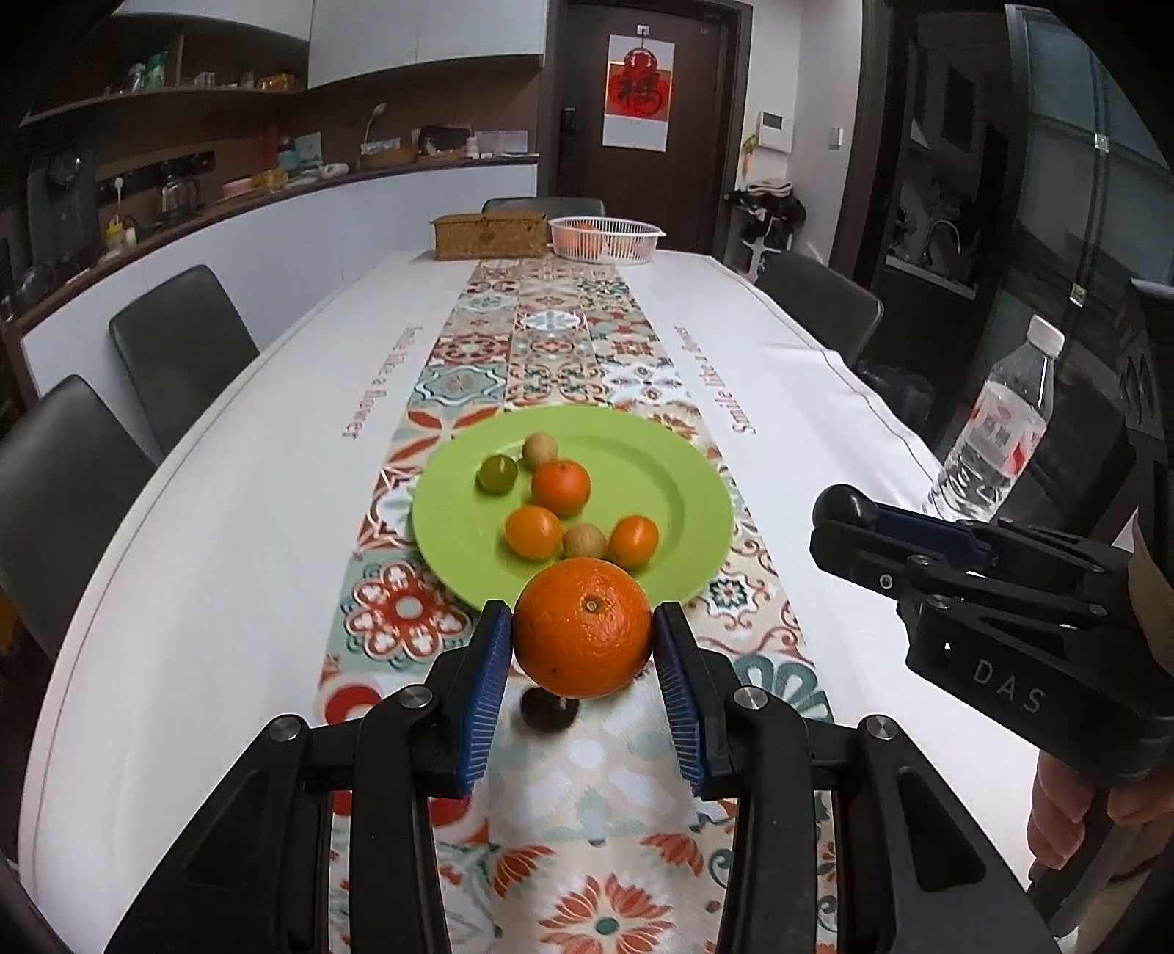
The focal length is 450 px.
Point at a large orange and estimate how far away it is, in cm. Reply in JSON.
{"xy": [580, 617], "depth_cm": 10.8}
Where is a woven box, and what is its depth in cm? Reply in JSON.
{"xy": [483, 233], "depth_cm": 85.2}
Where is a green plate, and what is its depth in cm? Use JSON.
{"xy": [642, 468], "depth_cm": 35.0}
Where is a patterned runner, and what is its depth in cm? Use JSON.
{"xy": [585, 846], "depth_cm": 16.1}
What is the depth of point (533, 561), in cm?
27.9
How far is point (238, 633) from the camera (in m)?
0.221
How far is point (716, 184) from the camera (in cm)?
185.2
